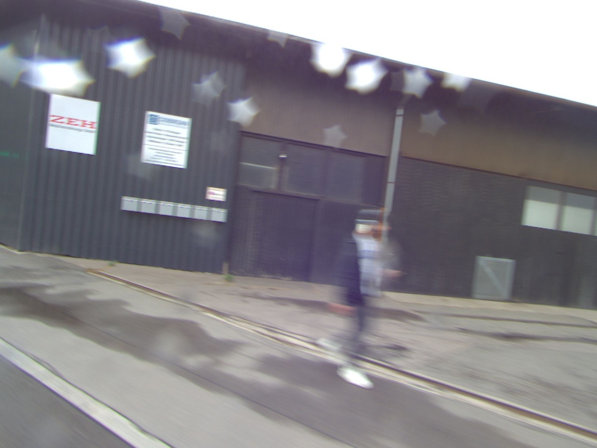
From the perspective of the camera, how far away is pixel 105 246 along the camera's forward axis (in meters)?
9.16

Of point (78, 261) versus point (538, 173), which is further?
point (538, 173)

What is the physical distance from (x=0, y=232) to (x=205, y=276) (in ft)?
16.7

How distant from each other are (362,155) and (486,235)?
4504 mm

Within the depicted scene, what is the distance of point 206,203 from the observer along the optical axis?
952 centimetres

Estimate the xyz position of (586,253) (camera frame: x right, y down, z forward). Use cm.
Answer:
(951, 95, 1169)

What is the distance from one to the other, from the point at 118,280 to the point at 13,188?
4.30 m

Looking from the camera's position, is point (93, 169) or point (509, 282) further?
point (509, 282)

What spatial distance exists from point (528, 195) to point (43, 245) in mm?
13497

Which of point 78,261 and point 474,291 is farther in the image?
point 474,291

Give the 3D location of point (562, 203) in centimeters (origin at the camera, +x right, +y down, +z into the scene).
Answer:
(848, -64, 1146)

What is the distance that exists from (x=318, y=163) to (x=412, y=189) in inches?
112

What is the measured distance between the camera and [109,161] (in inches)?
359

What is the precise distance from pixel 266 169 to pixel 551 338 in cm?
777

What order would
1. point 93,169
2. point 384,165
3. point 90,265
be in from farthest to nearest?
point 384,165 → point 93,169 → point 90,265

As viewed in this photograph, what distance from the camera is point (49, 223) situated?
8.94 m

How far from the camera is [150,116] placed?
9248mm

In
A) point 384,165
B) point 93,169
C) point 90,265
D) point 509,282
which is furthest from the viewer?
point 509,282

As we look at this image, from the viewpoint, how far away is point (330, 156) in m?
10.3

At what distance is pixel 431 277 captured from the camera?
1065 centimetres

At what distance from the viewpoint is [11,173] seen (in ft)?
30.7

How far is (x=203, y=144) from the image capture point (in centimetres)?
946

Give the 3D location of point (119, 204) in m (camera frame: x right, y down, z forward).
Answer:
(-4.34, -0.45, 9.20)
